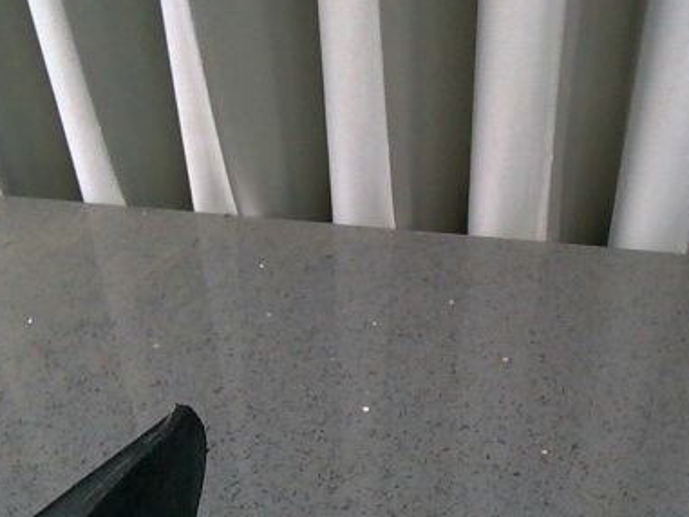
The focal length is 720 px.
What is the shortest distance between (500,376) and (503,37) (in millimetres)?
270

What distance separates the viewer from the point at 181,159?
2.466ft

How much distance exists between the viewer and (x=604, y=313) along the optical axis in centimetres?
54.5

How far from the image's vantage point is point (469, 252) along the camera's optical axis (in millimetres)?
638

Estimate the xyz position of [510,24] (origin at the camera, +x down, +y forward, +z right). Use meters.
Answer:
(-0.183, 0.558, 0.130)

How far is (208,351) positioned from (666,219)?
40.1 centimetres

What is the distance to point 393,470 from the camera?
1.363 ft

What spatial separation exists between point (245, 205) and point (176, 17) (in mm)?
181

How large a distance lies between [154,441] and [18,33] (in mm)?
717

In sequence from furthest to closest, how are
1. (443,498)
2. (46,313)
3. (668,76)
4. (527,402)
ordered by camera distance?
(46,313) > (668,76) > (527,402) > (443,498)

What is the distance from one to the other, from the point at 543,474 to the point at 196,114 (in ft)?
1.43

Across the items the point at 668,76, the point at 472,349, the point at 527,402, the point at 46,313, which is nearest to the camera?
the point at 527,402

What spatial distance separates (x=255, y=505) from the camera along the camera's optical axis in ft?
1.31

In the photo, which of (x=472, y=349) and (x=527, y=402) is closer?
(x=527, y=402)

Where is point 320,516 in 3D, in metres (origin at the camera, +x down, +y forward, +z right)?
(0.140, 0.390, -0.012)

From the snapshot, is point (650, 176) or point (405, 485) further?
point (650, 176)

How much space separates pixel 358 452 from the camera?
1.412 ft

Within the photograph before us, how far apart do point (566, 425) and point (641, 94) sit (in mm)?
293

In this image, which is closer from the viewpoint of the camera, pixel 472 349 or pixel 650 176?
pixel 472 349

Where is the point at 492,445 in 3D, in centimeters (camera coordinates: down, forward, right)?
(11.4, 42.8, 9.0)

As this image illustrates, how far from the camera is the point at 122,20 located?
2.182 feet

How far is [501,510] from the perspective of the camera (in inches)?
15.17

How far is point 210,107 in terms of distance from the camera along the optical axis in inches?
25.48
